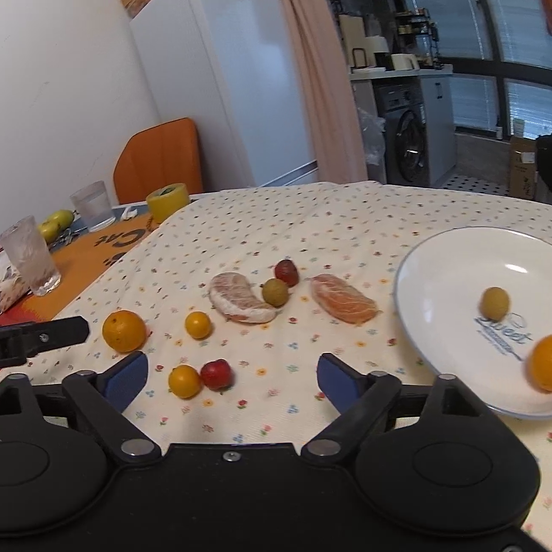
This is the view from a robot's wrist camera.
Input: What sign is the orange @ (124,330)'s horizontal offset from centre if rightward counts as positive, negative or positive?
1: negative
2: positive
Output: 1
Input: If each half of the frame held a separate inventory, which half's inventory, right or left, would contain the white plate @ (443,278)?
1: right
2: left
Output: 1
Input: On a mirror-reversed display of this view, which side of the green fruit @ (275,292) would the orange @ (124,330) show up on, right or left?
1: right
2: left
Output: 1
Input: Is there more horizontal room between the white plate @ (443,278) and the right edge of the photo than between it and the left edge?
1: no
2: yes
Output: 1
